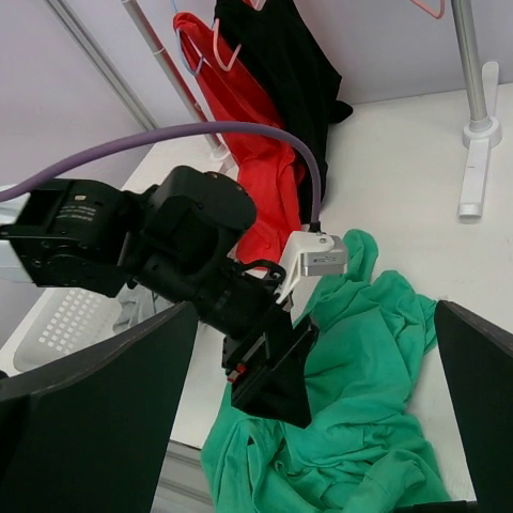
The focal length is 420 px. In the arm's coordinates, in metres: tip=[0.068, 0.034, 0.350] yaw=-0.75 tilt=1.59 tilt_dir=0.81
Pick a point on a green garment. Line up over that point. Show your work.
Green garment: at (362, 459)
Spot straight below the gripper: (427, 484)
Gap right in the image ~ -0.063 m
Gap up in the image ~ 0.034 m
Image right, in the arm's axes = (cos(yaw), sin(yaw)) = (cos(-0.75), sin(-0.75)) = (0.732, -0.682)
Image up, in the arm's axes = (-sin(yaw), cos(yaw)) = (0.682, 0.732)
Move = gap right * image right + gap up * image up = -0.063 * (0.732, -0.682) + 0.034 * (0.682, 0.732) = (-0.023, 0.068) m
New position = tip + move = (0.068, 0.034) + (-0.023, 0.068) = (0.045, 0.102) m
Length of the move = sqrt((-0.023)**2 + 0.068**2) = 0.072 m
Lined up before moving (within 0.02 m)? 0.072 >= 0.02, so no
